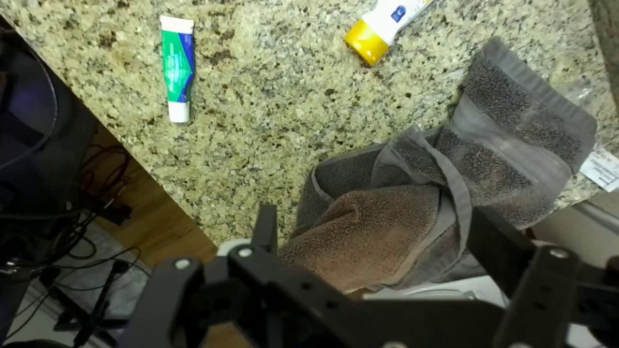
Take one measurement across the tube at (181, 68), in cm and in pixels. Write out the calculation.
Real span ≈ 3.5 cm
Opposite edges: (163, 69), (194, 68)
Span in pixels = √((194 - 163)² + (69 - 68)²) = 31 px
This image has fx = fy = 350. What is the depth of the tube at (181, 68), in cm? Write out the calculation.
Distance from the camera = focal length · real span / span in pixels = 350 · 3.5 / 31 = 39.5 cm
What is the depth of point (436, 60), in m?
0.399
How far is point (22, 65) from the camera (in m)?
0.556
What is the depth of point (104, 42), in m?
0.412
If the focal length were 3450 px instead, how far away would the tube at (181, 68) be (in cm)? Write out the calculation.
Distance from the camera = focal length · real span / span in pixels = 3450 · 3.5 / 31 = 389.5 cm
